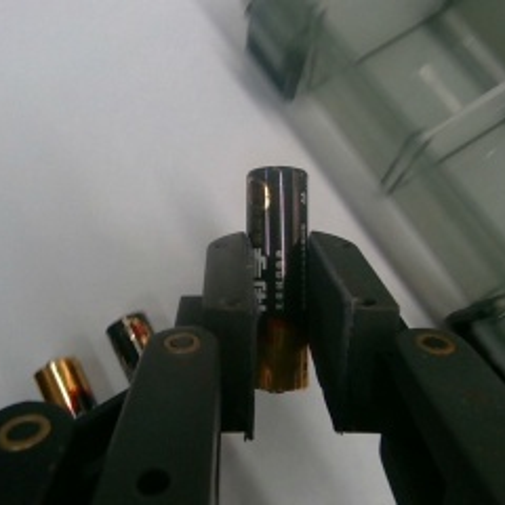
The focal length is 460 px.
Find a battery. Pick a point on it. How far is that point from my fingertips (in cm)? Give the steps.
Where the fingertips would meet: pixel (271, 278), depth ≈ 11.2 cm
Battery: pixel (276, 184), depth ≈ 10.0 cm
Ahead = object depth − fingertip depth = 10.0 − 11.2 = -1.2 cm
Right of the fingertips ≈ 0.0 cm
Down from the fingertips ≈ -2.1 cm
Distance = √(ahead² + right² + down²) = √((-1.2)² + 0.0² + (-2.1)²) = 2.4 cm
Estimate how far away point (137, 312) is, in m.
0.157
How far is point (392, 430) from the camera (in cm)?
7.0
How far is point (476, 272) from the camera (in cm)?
12.5
